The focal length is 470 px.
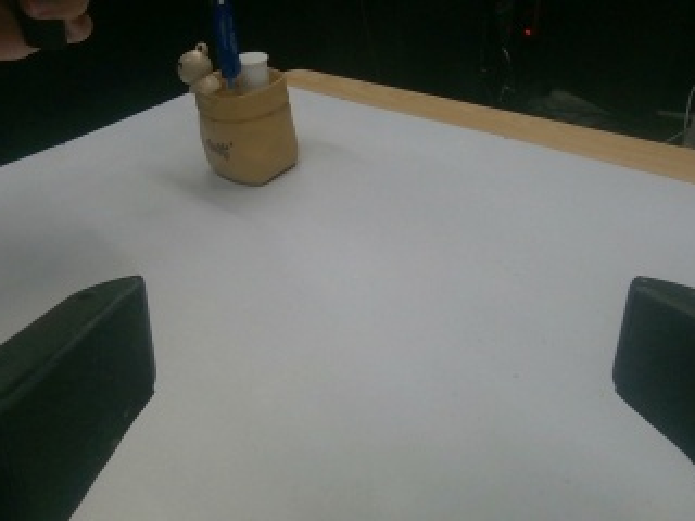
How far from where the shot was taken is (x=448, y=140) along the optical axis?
0.432m

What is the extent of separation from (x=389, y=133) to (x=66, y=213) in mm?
296

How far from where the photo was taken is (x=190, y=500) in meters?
0.192

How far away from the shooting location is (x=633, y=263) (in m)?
0.285

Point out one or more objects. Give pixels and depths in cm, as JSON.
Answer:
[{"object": "holder", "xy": [246, 126], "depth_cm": 36.5}]

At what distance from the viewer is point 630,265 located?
0.284 meters

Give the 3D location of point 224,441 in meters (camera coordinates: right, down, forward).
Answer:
(-0.056, 0.083, 0.212)

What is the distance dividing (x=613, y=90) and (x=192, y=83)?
1.775 meters

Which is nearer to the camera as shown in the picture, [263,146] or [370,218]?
[370,218]

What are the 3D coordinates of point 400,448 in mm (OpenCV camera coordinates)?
(23, 81, 205)

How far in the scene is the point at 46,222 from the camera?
375 millimetres

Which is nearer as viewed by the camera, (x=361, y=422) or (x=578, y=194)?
(x=361, y=422)

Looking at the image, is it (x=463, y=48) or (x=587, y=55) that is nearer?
(x=463, y=48)

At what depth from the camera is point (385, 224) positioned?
33.8cm

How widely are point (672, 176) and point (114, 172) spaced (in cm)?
48.5

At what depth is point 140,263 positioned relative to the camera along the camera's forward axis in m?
0.322

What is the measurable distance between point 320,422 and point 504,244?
6.68 inches

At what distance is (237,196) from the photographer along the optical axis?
1.267ft
